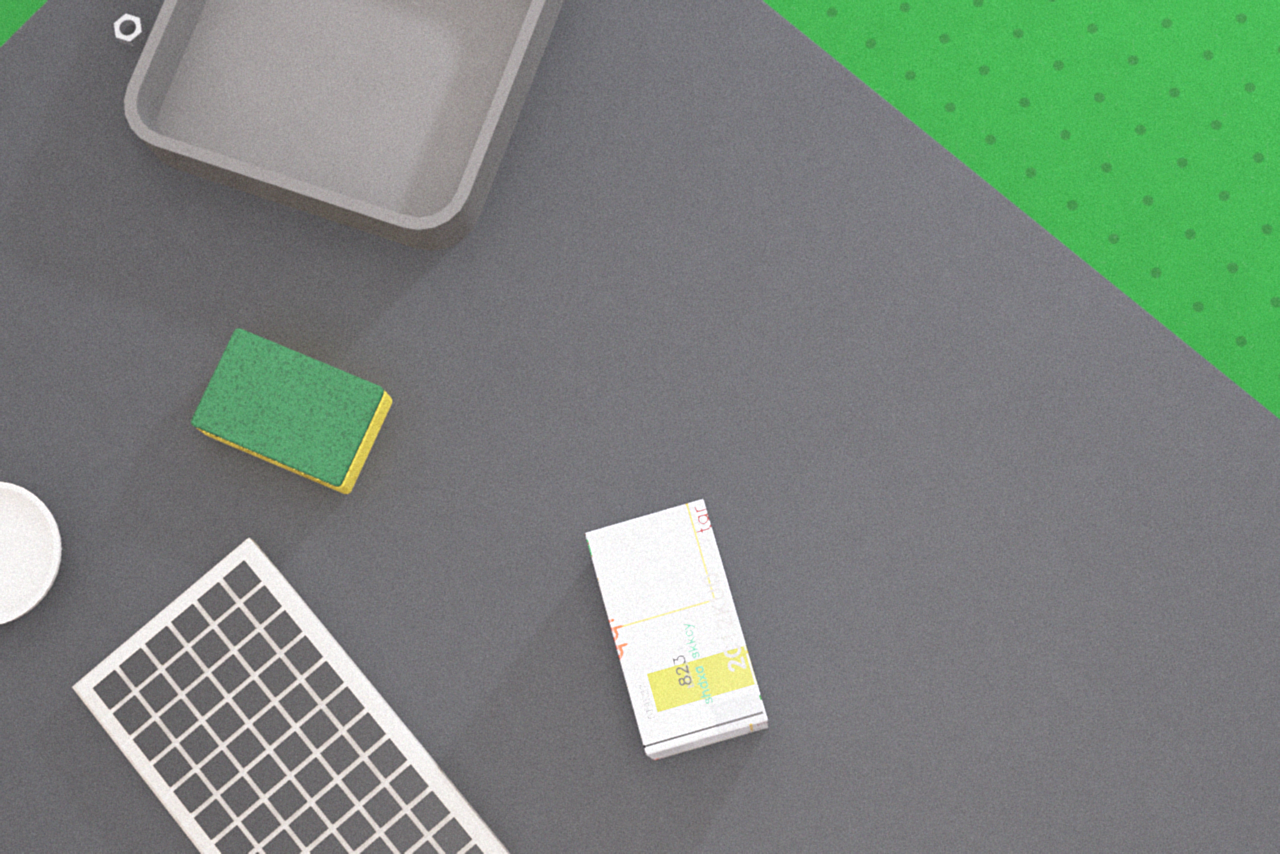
Operator: is the nut near (124, 25) closer than 20 in to the camera
Reply YES or NO.
Robot: NO.
Operator: how far past the point at (1222, 406) is the point at (36, 5), depth-wise
Report lengths in inches. Round it.
Robot: 43 in.
Operator: Camera-to-sponge near (292, 410) range in inches? Round it.
Robot: 43 in.
Operator: How far does the camera sit from the box near (676, 630) in inches? Round it.
Robot: 40 in.
Operator: Estimate the distance that separates the box near (676, 630) and the nut near (124, 25). Report lengths in inches. Round it.
Robot: 20 in.
Operator: Tell me how far into the scene the point at (416, 645) sits, measured from the camera. Report lengths in inches. Round it.
Robot: 43 in.
Operator: Along the viewing direction, how far away is the point at (407, 36) in inches? Round it.
Robot: 46 in.
